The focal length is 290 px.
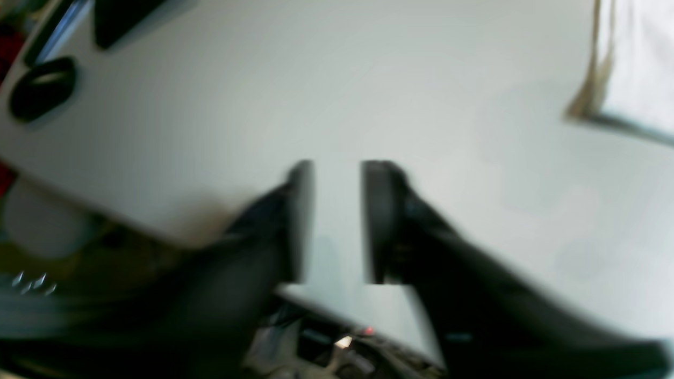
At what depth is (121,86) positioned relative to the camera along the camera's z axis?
34.0cm

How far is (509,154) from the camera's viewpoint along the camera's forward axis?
0.608 ft

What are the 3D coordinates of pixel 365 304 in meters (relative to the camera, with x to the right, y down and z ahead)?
(0.018, 0.073, 0.184)

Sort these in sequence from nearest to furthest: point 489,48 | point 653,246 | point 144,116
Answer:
point 653,246 < point 489,48 < point 144,116

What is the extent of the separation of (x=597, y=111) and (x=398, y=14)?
165 millimetres

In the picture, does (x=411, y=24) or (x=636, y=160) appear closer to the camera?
(x=636, y=160)

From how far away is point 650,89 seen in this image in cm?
17.2

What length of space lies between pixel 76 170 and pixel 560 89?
0.450 metres

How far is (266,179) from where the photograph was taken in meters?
0.235

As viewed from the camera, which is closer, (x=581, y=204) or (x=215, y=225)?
(x=581, y=204)

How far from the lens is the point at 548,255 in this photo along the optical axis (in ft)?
0.532

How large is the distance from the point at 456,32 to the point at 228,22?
0.232 m

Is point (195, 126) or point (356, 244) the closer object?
point (356, 244)

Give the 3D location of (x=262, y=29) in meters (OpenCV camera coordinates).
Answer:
(-0.074, -0.160, 0.294)

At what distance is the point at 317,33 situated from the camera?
0.878ft

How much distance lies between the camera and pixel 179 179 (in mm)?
265

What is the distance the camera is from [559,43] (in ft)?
0.646

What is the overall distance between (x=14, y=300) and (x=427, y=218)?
0.432 meters

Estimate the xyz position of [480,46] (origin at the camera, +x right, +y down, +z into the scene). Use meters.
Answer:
(0.107, -0.106, 0.214)

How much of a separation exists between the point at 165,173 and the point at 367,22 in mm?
227

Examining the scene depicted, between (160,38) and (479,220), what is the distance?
38.8 centimetres

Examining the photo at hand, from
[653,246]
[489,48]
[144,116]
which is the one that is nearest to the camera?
[653,246]

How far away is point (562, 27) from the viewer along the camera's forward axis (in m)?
0.200
